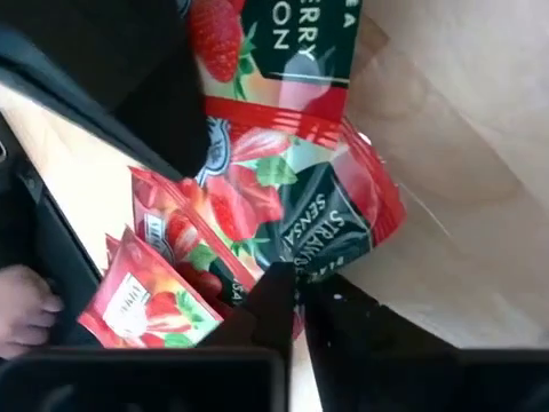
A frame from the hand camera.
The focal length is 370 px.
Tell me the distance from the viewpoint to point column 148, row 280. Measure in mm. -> Depth: 153 mm.
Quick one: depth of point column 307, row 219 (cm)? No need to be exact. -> That's 11 cm.
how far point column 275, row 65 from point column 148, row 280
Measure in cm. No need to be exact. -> About 10 cm.
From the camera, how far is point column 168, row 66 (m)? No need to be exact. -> About 0.10 m from the camera.
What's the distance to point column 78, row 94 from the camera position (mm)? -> It's about 86 mm away.
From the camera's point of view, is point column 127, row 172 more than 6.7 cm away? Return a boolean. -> true
